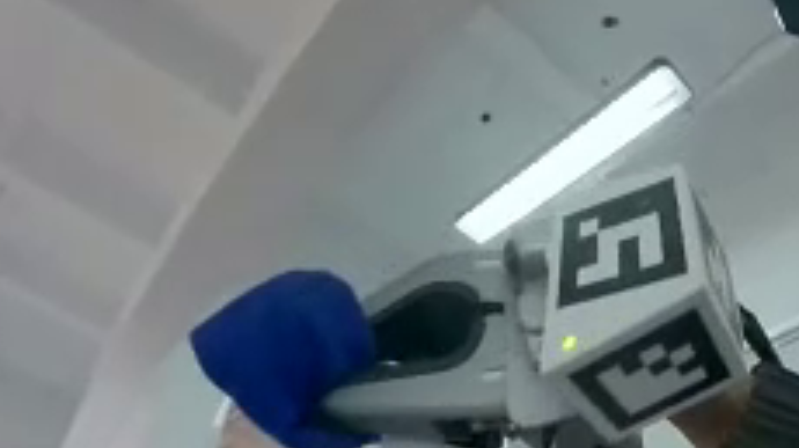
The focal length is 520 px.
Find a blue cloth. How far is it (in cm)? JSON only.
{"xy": [293, 335], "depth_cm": 24.2}
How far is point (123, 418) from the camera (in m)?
2.505
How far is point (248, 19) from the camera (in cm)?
244.3
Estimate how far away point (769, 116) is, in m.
2.545
